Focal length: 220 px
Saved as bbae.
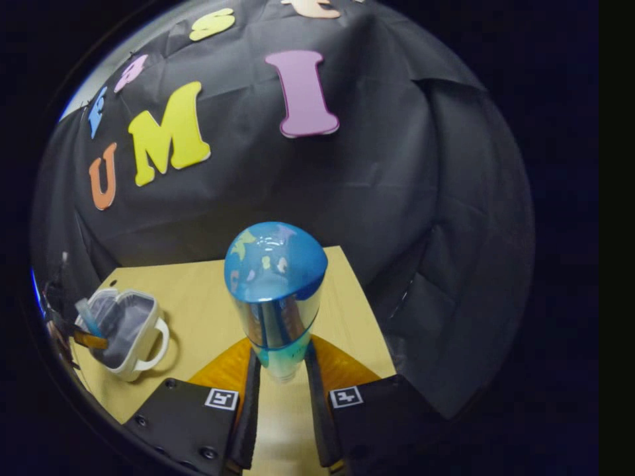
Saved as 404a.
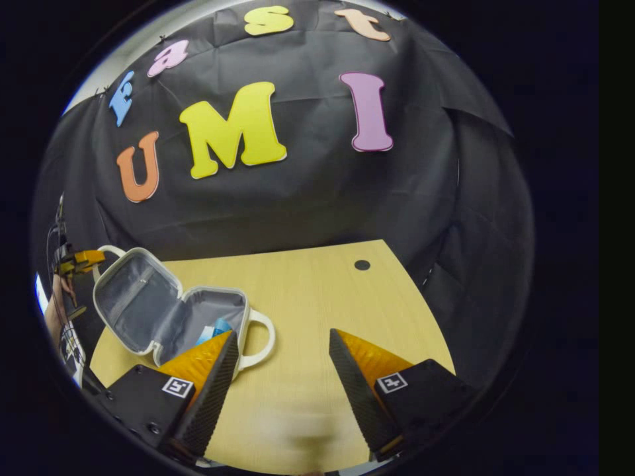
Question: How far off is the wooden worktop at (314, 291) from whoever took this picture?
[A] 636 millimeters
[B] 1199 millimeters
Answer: [A] 636 millimeters

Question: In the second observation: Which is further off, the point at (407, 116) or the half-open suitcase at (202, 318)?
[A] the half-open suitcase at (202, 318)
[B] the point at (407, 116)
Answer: [B] the point at (407, 116)

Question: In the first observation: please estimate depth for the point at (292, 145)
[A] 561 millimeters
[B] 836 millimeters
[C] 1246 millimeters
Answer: [A] 561 millimeters

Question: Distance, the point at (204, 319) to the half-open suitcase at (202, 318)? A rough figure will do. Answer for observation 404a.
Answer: 8 millimeters.

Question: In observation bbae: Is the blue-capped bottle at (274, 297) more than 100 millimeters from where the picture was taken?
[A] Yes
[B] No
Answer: [B] No

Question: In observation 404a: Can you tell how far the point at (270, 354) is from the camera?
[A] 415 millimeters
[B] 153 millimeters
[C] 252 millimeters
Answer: [A] 415 millimeters

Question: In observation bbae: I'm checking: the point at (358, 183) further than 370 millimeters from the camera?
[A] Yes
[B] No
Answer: [A] Yes

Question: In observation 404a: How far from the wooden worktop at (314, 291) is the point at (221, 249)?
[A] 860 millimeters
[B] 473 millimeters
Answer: [B] 473 millimeters

